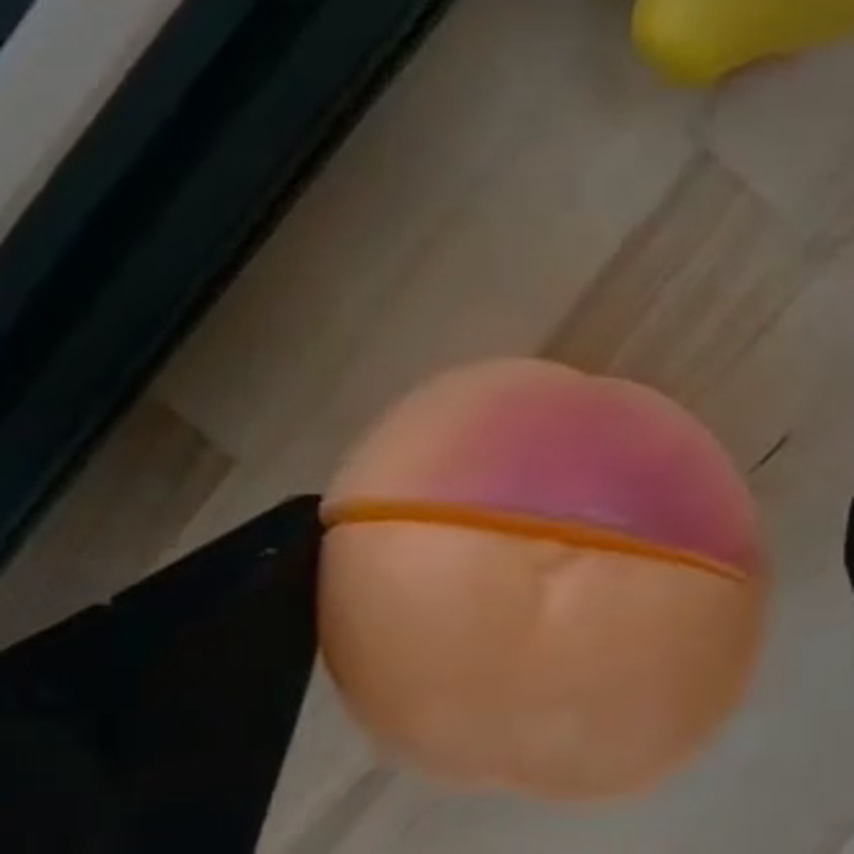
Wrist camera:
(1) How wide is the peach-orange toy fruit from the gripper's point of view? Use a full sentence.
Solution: In reality, the peach-orange toy fruit is 48 mm wide.
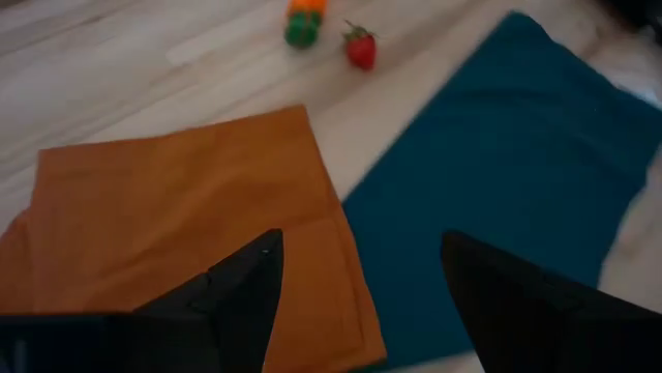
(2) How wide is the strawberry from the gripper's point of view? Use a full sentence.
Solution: In reality, the strawberry is 32 mm wide.
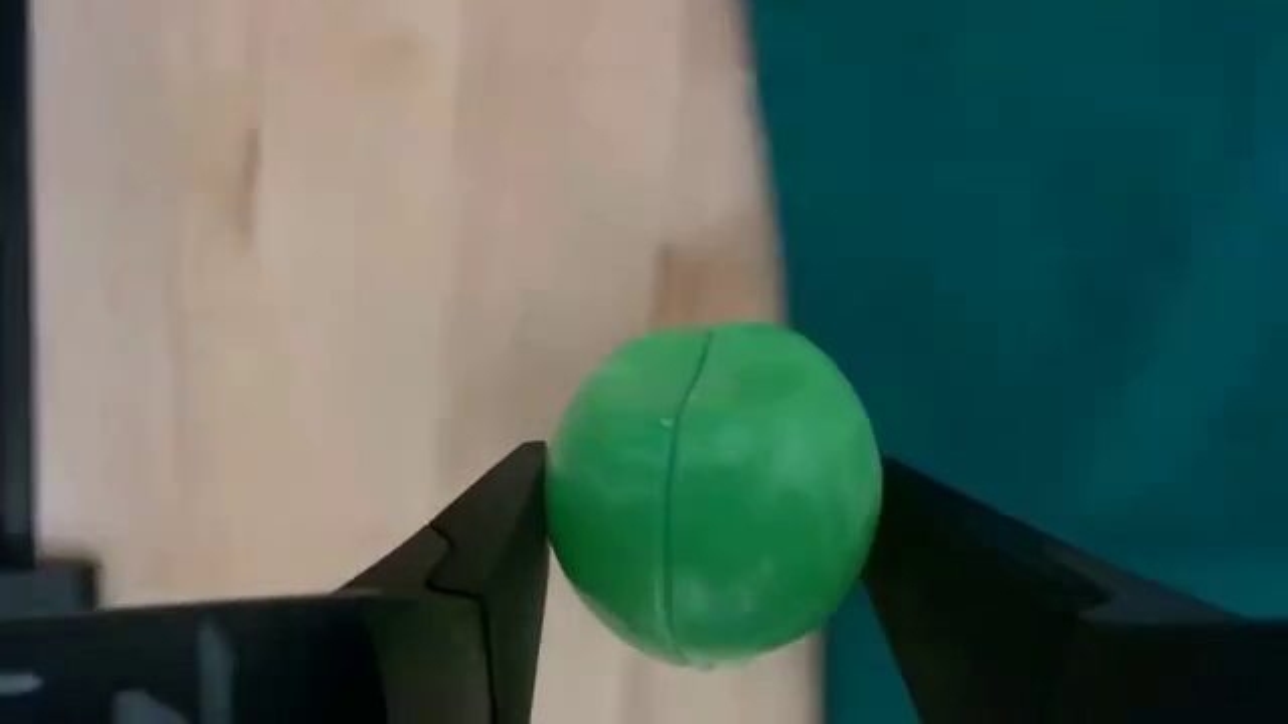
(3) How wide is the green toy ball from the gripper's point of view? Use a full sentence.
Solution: In reality, the green toy ball is 44 mm wide.
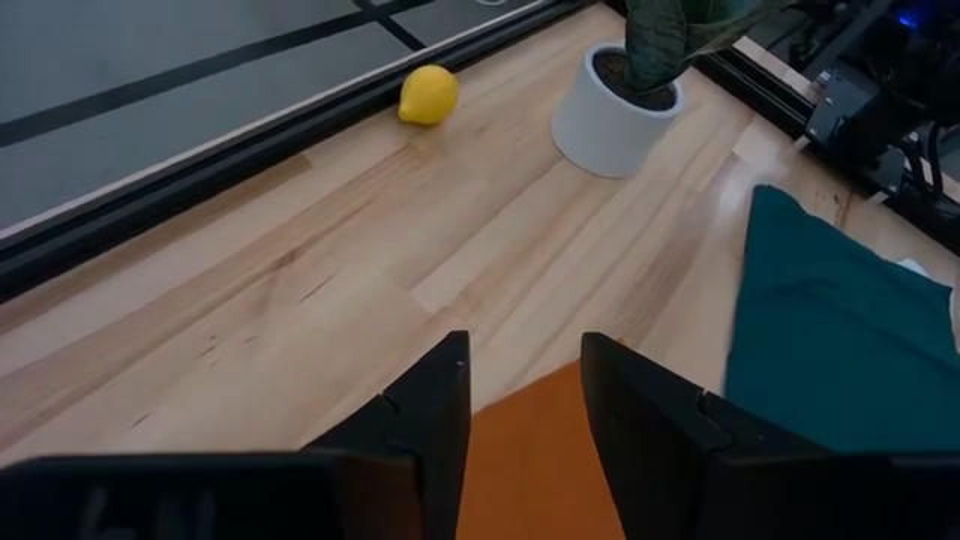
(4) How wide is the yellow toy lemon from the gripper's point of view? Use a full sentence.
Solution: In reality, the yellow toy lemon is 43 mm wide.
